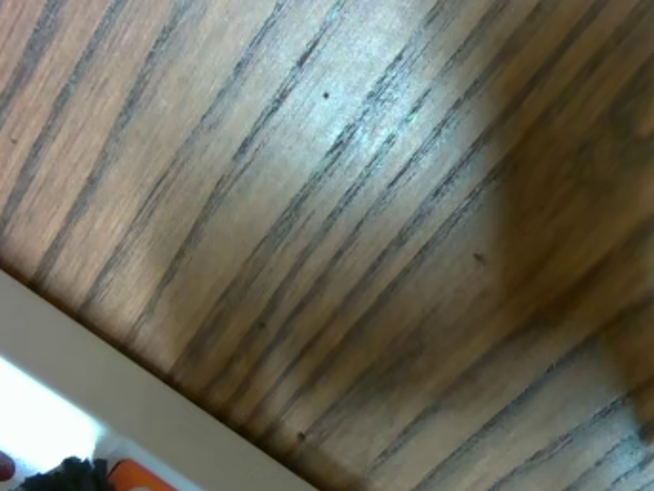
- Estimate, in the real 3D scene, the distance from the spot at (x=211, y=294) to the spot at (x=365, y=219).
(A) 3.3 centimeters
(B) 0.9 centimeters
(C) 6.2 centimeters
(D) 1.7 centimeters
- (A) 3.3 centimeters
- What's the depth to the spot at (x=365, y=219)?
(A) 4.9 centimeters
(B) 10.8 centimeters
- (B) 10.8 centimeters
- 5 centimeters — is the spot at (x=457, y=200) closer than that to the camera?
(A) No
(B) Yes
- (A) No
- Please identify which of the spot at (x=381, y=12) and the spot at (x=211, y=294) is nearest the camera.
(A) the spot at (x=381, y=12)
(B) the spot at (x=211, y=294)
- (A) the spot at (x=381, y=12)
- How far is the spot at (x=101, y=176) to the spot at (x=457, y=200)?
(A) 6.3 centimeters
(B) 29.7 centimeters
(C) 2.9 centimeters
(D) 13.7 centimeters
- (A) 6.3 centimeters
